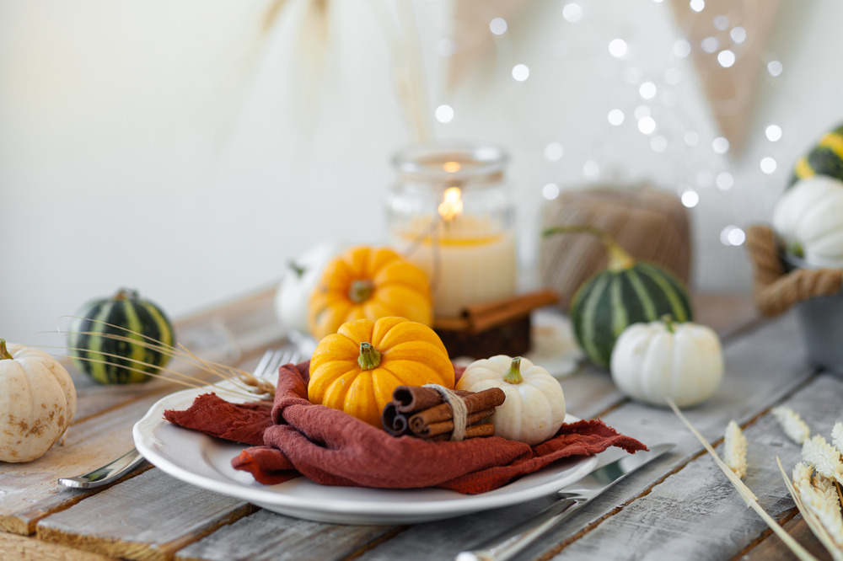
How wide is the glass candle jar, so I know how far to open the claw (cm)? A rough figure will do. ~10 cm.
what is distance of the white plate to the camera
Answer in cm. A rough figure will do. ~61 cm.
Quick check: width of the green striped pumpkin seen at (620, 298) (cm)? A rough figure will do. ~8 cm.
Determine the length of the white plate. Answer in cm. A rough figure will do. ~23 cm.
